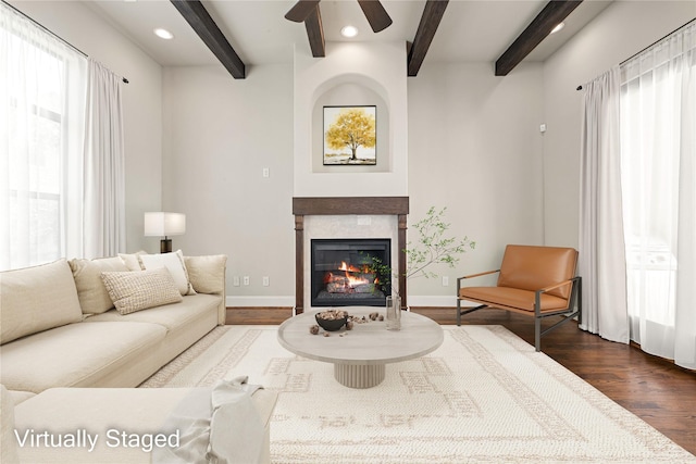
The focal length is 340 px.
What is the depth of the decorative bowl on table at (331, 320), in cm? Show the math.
Opposite edges: (314, 317), (348, 317)
Real size ≈ 21.5 cm
Size in the image = 348 - 314 = 34 px
Distance from the camera = focal length · real size / size in the image = 340 · 21.5 / 34 = 215.0 cm
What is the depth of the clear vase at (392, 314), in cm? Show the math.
Opposite edges: (394, 294), (393, 330)
Real size ≈ 24.0 cm
Size in the image = √((394 - 393)² + (330 - 294)²) = 36 px
Distance from the camera = focal length · real size / size in the image = 340 · 24.0 / 36 = 226.7 cm
